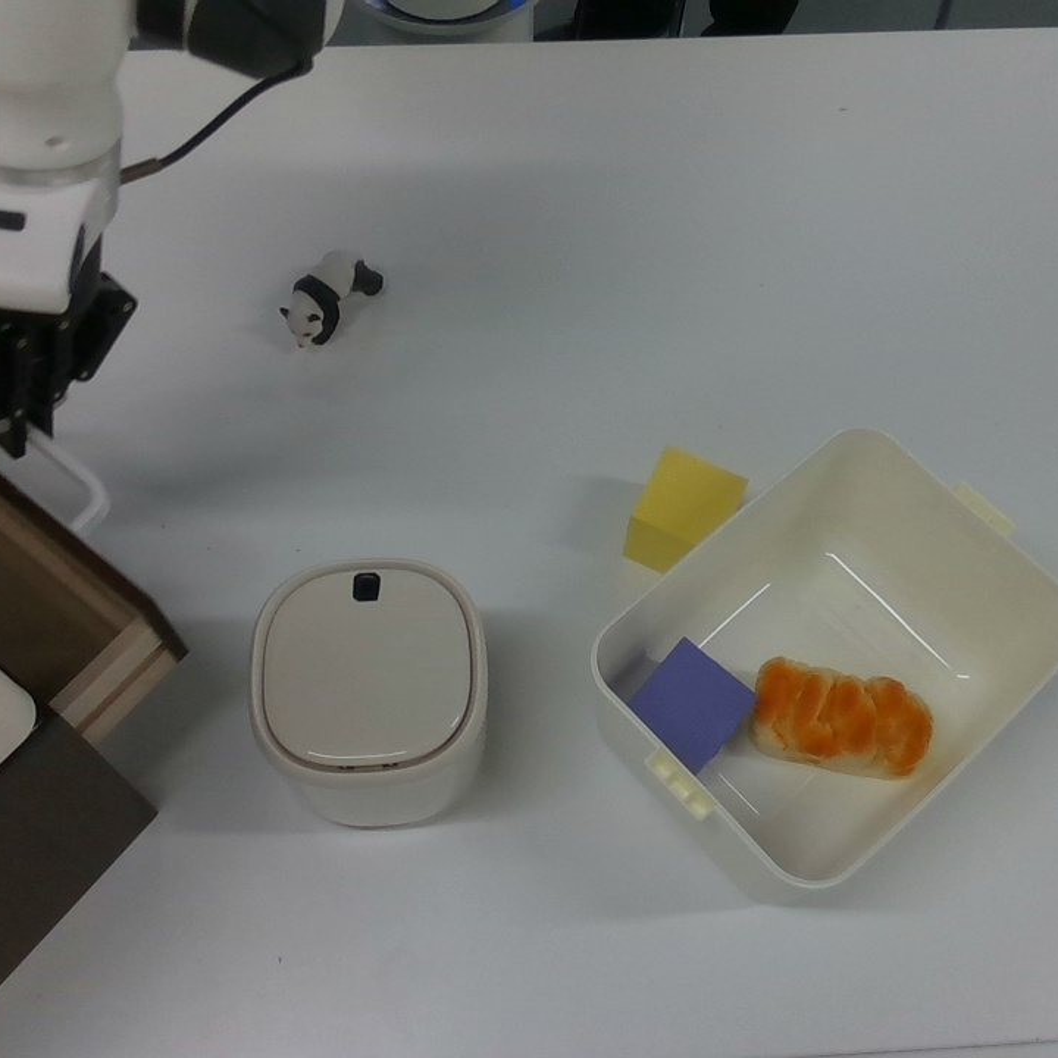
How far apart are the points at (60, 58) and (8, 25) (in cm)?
2.3
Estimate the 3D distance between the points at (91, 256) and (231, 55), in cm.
11.8
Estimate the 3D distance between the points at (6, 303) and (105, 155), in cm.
8.2
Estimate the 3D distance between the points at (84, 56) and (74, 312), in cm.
15.5
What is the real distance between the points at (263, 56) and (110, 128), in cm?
7.9
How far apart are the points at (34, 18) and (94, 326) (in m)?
0.243
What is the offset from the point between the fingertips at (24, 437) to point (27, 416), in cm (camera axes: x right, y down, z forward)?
0.2, -1.2, -0.1
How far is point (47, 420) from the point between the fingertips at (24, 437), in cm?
2.4
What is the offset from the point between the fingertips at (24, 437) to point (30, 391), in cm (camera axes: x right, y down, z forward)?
1.1, -2.4, -2.0
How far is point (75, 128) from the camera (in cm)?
56.3
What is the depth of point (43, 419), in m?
0.749
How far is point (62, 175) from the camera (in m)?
0.573
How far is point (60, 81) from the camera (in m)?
0.535
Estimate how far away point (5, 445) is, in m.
0.743
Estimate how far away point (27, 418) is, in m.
0.761
